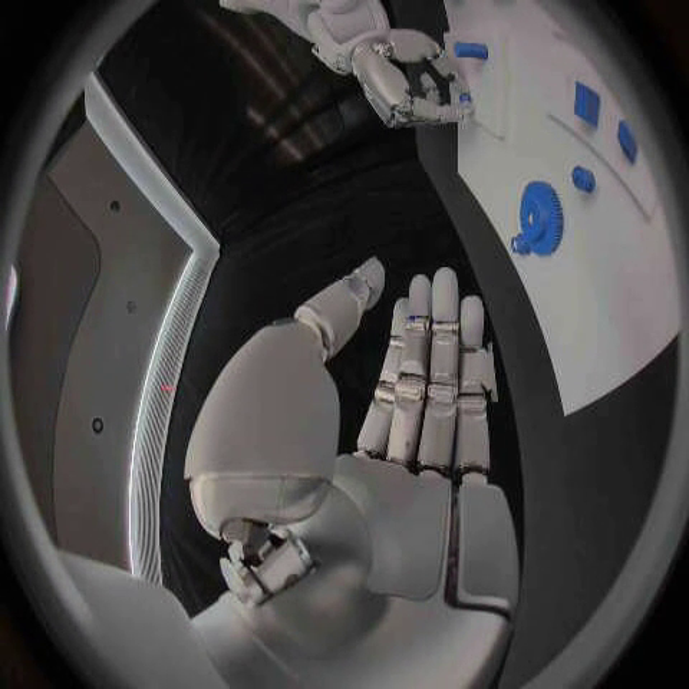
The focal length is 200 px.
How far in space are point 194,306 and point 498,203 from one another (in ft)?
5.431

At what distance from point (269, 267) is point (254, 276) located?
0.343 feet

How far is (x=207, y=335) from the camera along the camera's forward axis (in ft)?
3.395

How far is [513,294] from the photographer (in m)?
0.216

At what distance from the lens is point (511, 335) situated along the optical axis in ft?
0.771

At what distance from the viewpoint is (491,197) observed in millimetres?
210

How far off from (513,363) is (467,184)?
0.858ft

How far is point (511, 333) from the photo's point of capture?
23.4 cm

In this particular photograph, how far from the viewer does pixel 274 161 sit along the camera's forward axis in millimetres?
993

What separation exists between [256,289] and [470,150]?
1.004m

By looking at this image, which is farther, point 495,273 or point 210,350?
point 210,350

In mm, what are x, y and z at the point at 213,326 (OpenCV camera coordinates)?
(-819, -90, 1033)

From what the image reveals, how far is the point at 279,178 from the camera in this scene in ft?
3.498

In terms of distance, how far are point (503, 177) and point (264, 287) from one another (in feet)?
3.240

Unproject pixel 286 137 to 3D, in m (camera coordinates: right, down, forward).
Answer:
(-0.363, -0.981, 0.880)

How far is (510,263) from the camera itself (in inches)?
8.18

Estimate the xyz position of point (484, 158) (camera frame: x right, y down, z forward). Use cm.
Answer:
(19.9, -21.8, 19.6)

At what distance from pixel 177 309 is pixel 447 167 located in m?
1.661

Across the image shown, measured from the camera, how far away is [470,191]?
0.889 ft

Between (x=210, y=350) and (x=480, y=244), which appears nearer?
(x=480, y=244)
